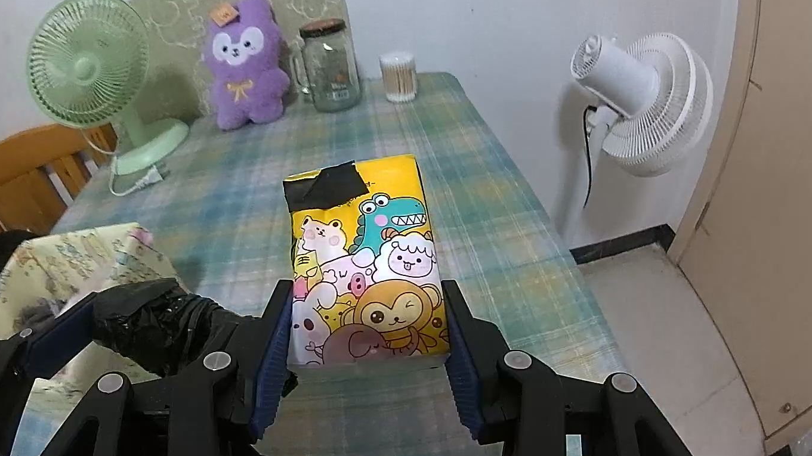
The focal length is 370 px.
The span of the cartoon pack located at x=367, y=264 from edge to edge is 4.6 cm.
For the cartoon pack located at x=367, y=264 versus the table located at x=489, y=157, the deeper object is the table.
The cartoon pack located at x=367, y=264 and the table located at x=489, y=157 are 34.7 cm apart.
